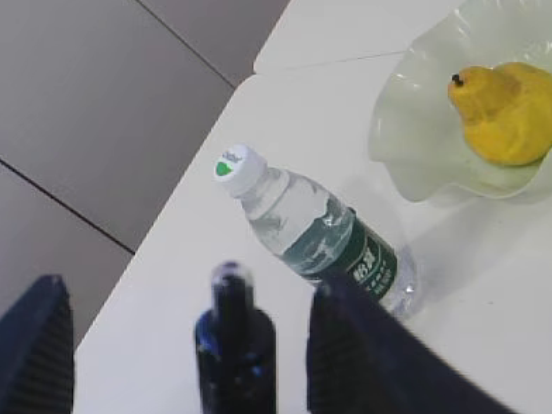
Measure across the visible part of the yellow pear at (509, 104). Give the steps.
Physical size: about 7.1 cm
Edge pixels: (505, 64), (516, 164)
Size in pixels = sqrt((516 - 505)^2 + (164 - 64)^2) = 101 px
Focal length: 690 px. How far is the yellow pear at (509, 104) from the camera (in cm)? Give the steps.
Distance from the camera = focal length * physical size / size in pixels = 690 * 7.1 / 101 = 48.5 cm
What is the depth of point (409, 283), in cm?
50.6
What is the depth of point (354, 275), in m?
0.483
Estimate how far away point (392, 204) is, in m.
0.589
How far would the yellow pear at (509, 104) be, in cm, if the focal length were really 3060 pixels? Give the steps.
Distance from the camera = focal length * physical size / size in pixels = 3060 * 7.1 / 101 = 215.1 cm
